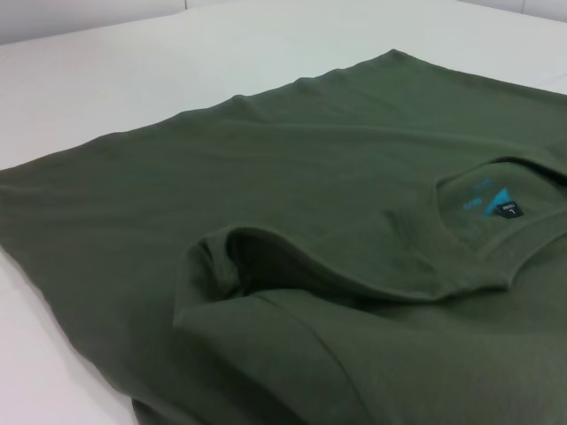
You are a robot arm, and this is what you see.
Prompt: Which one is less deep in the scene, pixel (66, 359) or the small black neck label at (507, 210)? Answer in JSON.
Response: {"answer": "pixel (66, 359)"}

Prompt: Which one is less deep in the scene, pixel (100, 108) or pixel (34, 224)? Answer in JSON.
Response: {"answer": "pixel (34, 224)"}

Prompt: Which one is less deep in the scene, pixel (229, 154) or pixel (467, 311)? Answer in JSON.
Response: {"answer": "pixel (467, 311)"}

Prompt: Which one is less deep in the scene, pixel (267, 181) or pixel (29, 260)? Answer in JSON.
Response: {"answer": "pixel (29, 260)"}

Prompt: Not the pixel distance, the real one: how far is the small black neck label at (507, 210) from pixel (100, 108) (centimeters)? Answer in JSON.
Response: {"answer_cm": 39.3}

